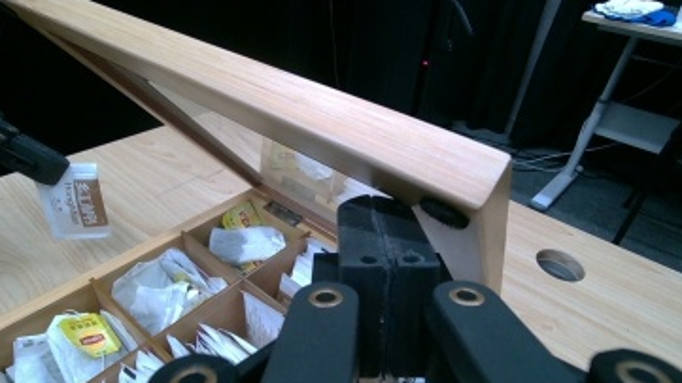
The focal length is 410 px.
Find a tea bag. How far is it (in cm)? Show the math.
Location: (76, 200)
Edge pixels: (66, 173), (80, 238)
Size in pixels = √((80 - 66)² + (238 - 173)²) = 66 px
Physical size ≈ 5.8 cm
Distance from the camera = focal length × physical size / size in pixels = 410 × 5.8 / 66 = 36.0 cm
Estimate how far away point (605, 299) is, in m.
0.403
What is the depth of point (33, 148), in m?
0.313
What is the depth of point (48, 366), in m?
0.233
